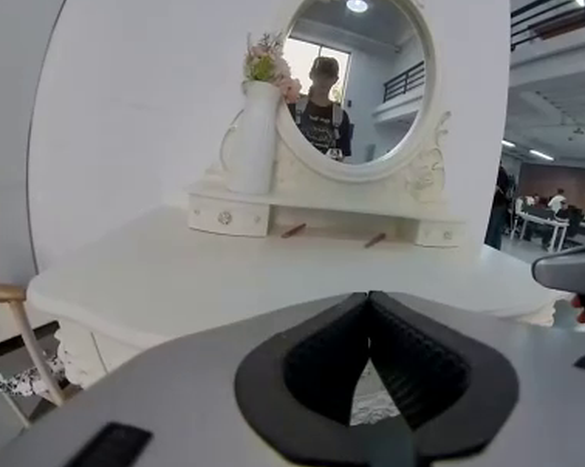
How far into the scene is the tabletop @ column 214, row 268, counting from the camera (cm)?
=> 38.7 centimetres
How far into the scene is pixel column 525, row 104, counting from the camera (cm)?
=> 201.0 centimetres
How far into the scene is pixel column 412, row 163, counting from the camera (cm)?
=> 59.5 centimetres
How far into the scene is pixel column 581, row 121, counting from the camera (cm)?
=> 168.5 centimetres
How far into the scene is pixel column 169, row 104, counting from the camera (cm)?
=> 55.2 centimetres
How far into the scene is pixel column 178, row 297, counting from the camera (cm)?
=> 30.4 centimetres
